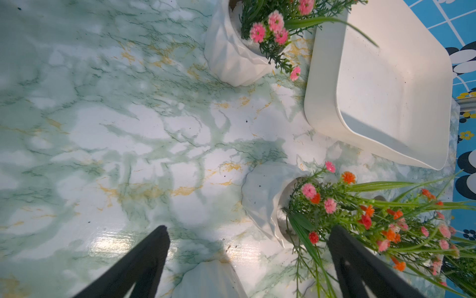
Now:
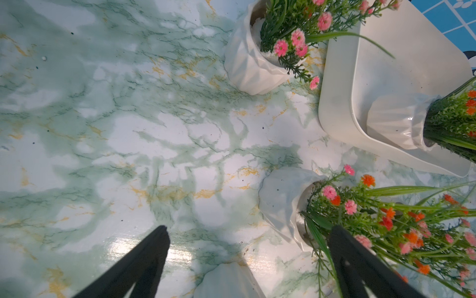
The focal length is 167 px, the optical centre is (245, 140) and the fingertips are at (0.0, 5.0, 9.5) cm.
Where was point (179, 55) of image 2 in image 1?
[153, 40]
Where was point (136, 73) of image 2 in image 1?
[101, 59]
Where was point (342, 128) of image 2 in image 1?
[327, 122]
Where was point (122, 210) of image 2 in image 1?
[89, 211]
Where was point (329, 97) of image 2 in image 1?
[314, 89]
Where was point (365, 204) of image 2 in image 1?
[345, 201]
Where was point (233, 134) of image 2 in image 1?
[214, 128]
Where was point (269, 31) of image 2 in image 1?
[249, 16]
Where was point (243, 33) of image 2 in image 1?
[221, 17]
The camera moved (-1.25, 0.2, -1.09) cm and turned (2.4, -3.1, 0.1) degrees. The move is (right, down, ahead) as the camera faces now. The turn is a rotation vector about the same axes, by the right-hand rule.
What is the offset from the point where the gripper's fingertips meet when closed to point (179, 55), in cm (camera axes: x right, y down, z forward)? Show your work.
Match in image 1: (153, 40)
Lens distortion: small
Without the rotation = (153, 40) rotated by (-2.4, 3.1, -0.1) degrees = (166, 52)
Parallax in x = 166 - 179 = -13 px
Pixels from centre = 166 - 245 = -79 px
Depth = (focal length * move right - pixels from centre * move ahead) / parallax = (167 * (-1.25) - (-79) * (-1.09)) / (-13) = (-208.75 - 86.11) / (-13) = -294.86 / (-13) = 22.7 cm
Right of the camera ~ -9.0 cm
Down from the camera ~ -10.8 cm
Offset = (right, down, depth) - fingertips = (-9.0, -10.8, 22.7) - (0.0, 5.0, 9.5) = (-9.0, -15.8, 13.2) cm
Between the fingers? no
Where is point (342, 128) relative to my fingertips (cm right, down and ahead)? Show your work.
Match in image 1: (327, 122)
Lens distortion: small
Without the rotation = (327, 122) rotated by (-2.4, 3.1, -0.1) degrees = (338, 128)
Parallax in x = 338 - 342 = -4 px, too small to triangulate
Estimated depth ~ 25.0 cm
Right of the camera = (x - centre x) * depth / focal length = (342 - 245) * 25.0 / 167 = 14.5 cm
Down from the camera = (y - centre y) * depth / focal length = (128 - 140) * 25.0 / 167 = -1.8 cm
Offset = (right, down, depth) - fingertips = (14.5, -1.8, 25.0) - (0.0, 5.0, 9.5) = (14.5, -6.8, 15.5) cm
Between the fingers? no
